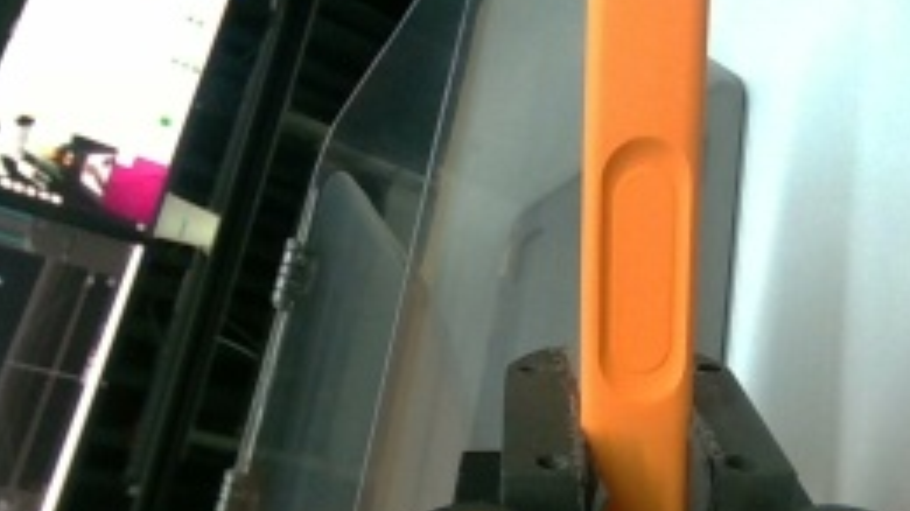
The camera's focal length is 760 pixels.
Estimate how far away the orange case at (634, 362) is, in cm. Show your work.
Physical size ≈ 1.2 cm
Edge pixels: (582, 360), (690, 365)
Size in the image = sqrt((690 - 582)^2 + (365 - 360)^2) = 108 px
Distance = focal length * physical size / size in the image = 760 * 1.2 / 108 = 8.4 cm
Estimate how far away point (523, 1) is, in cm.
20.1
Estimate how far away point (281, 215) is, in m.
1.740
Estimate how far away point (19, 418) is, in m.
1.514
